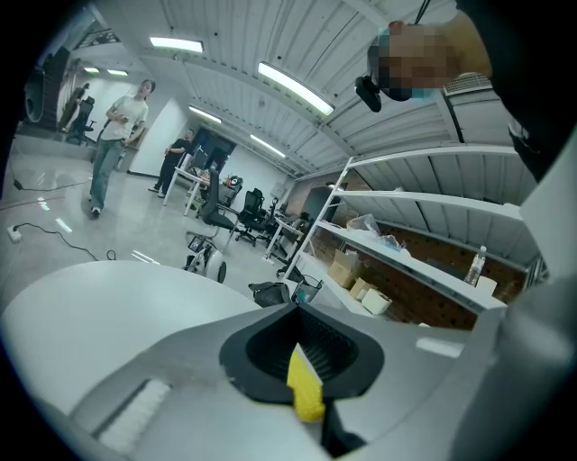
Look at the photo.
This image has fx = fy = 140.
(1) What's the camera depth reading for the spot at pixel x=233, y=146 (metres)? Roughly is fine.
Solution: 4.0 m
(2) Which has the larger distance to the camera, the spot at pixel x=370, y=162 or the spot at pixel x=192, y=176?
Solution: The spot at pixel x=192, y=176
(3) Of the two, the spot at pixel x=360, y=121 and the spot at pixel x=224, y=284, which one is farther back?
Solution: The spot at pixel x=360, y=121
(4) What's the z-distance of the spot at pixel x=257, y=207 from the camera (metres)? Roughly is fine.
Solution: 2.8 m
